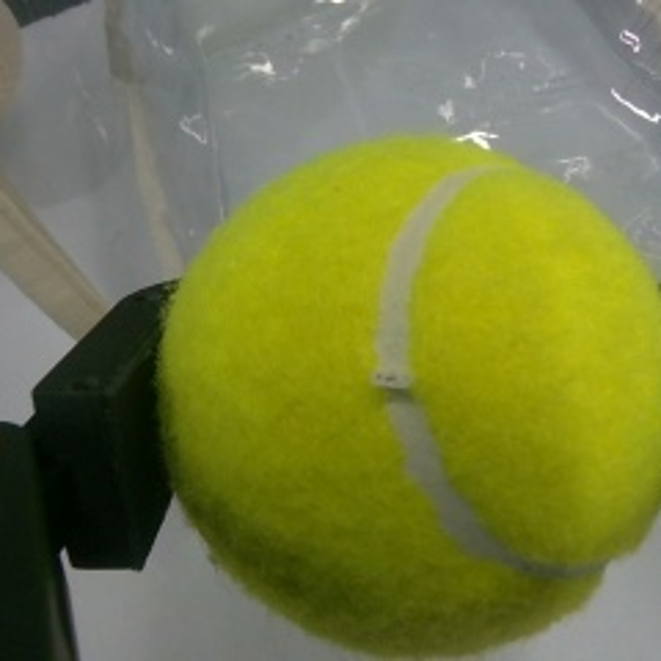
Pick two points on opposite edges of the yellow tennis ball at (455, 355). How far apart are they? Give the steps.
True size ≈ 6.2 cm
Endpoints: (245, 585), (591, 207)
Size in the image = sqrt((591 - 245)^2 + (585 - 207)^2) = 512 px
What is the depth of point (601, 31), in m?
0.279
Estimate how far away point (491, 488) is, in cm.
6.1
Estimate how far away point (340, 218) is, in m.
0.070
